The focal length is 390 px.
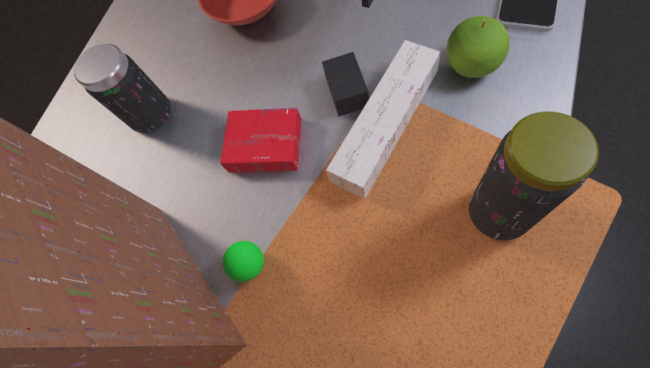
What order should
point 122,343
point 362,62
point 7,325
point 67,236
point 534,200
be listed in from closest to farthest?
point 7,325
point 122,343
point 67,236
point 534,200
point 362,62

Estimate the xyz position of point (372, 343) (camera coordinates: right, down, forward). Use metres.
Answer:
(0.047, 0.157, 0.387)

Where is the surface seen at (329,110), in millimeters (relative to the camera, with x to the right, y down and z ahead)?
(5, -93, 496)

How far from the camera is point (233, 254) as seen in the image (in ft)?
1.310

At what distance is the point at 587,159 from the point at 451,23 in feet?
1.033

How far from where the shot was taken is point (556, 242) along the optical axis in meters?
0.394

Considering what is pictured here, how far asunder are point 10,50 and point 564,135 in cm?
218.8

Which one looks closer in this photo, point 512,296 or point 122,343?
point 122,343

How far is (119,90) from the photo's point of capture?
0.445 m

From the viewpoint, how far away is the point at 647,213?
3.486 ft

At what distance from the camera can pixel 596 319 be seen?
989 millimetres

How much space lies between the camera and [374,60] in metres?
0.513

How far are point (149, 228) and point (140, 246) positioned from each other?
0.181ft

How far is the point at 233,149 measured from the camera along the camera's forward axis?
1.524 ft

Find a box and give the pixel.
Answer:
(262,140)

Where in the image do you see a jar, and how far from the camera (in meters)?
(122, 87), 0.446 meters

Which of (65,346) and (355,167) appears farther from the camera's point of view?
(355,167)

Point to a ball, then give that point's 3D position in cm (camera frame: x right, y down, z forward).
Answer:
[243, 260], at (-8.2, 7.7, 39.6)

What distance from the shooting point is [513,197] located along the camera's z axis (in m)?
0.303

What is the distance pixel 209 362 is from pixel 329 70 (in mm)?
343
